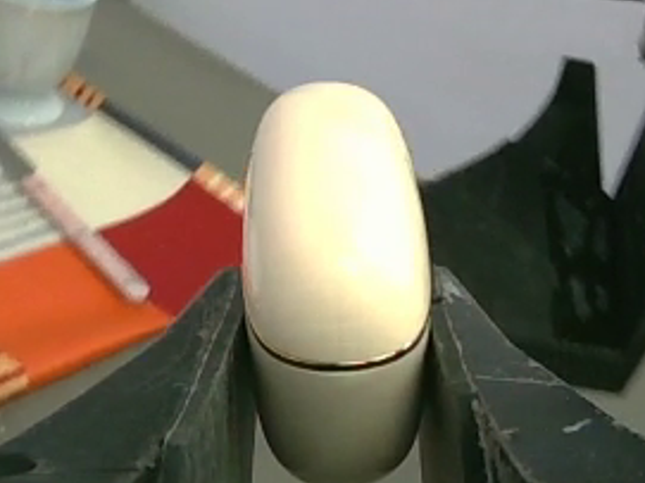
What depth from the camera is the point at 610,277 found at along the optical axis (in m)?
0.221

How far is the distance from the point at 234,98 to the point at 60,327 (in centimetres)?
31.2

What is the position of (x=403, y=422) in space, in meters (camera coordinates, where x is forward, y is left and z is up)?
(0.114, -0.010, -0.022)

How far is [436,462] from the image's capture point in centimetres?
11.0

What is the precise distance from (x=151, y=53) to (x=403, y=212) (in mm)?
671

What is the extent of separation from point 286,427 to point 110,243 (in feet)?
1.427

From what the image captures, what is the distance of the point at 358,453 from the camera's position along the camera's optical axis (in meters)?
0.113

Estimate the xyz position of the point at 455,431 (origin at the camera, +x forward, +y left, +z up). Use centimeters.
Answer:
(9.4, -1.3, -1.9)

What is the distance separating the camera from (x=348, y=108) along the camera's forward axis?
12.2 cm

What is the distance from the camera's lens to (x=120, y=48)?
29.13 inches

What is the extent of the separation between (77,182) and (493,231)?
396mm

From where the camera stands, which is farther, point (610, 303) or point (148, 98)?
point (148, 98)

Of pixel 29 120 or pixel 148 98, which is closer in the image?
pixel 29 120

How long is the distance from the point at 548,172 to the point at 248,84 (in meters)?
0.548

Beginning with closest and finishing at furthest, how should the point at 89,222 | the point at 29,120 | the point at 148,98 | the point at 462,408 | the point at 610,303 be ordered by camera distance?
the point at 462,408, the point at 610,303, the point at 89,222, the point at 29,120, the point at 148,98

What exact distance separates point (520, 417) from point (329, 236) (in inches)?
1.16

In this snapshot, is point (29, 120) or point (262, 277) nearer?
point (262, 277)

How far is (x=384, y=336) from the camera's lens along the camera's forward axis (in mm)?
105

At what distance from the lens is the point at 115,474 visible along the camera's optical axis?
2.91 inches

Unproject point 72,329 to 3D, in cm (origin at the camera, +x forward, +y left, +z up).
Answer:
(47.0, 12.5, -4.3)

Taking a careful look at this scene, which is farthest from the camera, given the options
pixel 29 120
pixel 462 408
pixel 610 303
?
pixel 29 120

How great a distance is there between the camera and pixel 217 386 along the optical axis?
9.8cm

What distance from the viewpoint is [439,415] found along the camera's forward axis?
0.108 metres
